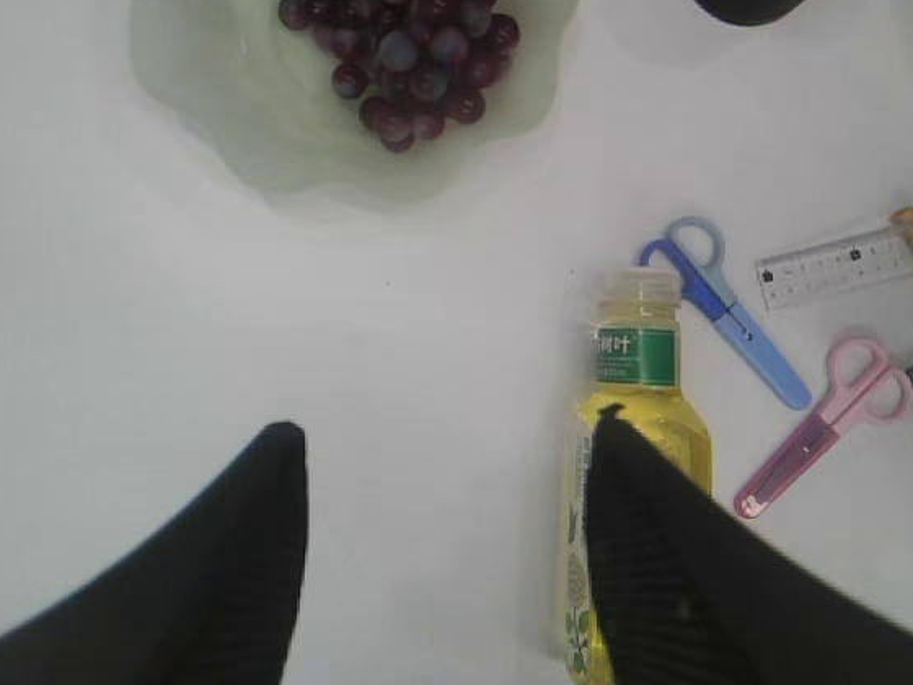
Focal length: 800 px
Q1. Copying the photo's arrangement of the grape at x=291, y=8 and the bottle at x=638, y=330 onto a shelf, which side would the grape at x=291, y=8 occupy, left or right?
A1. left

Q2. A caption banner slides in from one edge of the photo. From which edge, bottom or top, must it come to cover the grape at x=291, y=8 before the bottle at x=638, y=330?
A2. top

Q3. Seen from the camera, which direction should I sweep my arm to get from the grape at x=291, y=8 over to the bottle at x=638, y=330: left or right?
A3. right

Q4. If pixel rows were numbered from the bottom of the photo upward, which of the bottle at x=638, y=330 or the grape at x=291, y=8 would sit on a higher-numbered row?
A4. the grape

